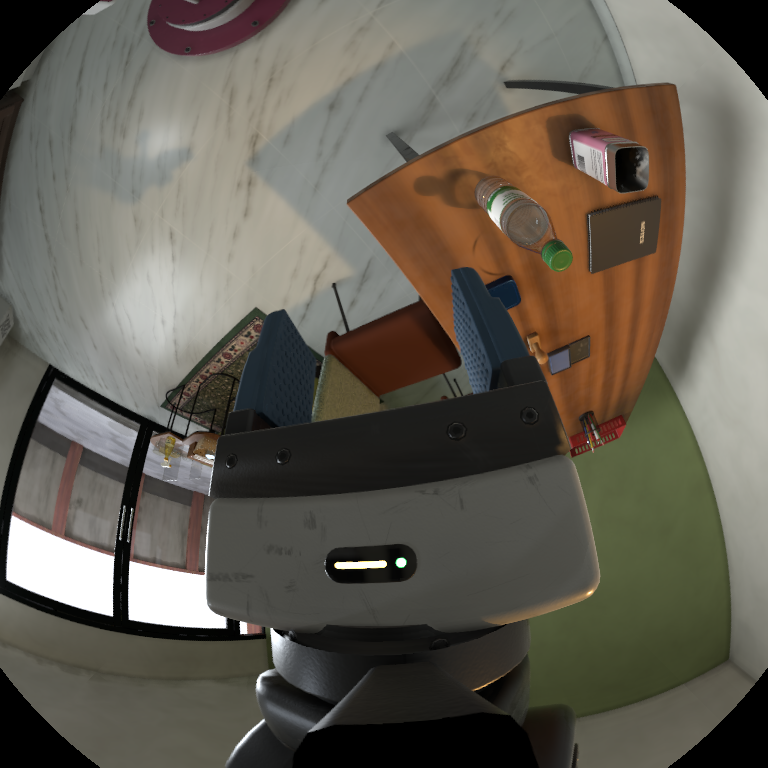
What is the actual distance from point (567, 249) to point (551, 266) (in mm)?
27

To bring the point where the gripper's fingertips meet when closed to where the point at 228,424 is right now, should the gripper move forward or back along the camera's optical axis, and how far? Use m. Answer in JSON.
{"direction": "back", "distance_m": 0.042}

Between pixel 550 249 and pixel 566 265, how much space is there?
27 millimetres

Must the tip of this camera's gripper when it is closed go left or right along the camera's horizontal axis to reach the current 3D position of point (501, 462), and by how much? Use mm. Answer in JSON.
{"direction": "right", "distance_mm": 29}

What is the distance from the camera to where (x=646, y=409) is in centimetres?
142.1

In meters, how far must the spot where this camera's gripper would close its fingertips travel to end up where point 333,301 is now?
1.405

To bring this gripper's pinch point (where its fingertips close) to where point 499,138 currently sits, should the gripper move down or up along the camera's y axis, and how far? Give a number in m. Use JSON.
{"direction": "up", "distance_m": 0.331}

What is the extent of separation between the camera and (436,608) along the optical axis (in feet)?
0.139

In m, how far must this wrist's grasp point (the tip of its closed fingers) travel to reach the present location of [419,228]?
0.379

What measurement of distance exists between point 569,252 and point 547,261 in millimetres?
27

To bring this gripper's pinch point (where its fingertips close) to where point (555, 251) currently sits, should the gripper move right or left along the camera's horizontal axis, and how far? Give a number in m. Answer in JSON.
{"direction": "right", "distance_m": 0.180}

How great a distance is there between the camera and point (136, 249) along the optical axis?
3.165ft

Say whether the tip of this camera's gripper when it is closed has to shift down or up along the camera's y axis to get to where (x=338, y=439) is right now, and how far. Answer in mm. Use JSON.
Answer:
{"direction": "down", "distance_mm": 43}

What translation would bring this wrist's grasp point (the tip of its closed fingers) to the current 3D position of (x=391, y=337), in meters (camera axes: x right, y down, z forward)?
(0.032, -0.142, 0.923)

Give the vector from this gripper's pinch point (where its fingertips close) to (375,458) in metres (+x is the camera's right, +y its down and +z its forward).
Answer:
(0.002, 0.046, -0.064)

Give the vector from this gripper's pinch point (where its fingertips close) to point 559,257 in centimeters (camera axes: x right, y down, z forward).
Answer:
(18.6, -10.2, 11.2)

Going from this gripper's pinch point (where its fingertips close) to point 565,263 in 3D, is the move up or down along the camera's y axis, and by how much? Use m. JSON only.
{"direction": "up", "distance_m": 0.099}

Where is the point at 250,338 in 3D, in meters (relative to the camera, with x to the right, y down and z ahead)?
(-0.807, -0.275, 1.597)

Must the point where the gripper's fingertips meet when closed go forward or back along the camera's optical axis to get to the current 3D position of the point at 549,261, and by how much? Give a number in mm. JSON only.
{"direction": "forward", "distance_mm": 119}

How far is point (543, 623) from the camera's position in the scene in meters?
1.196
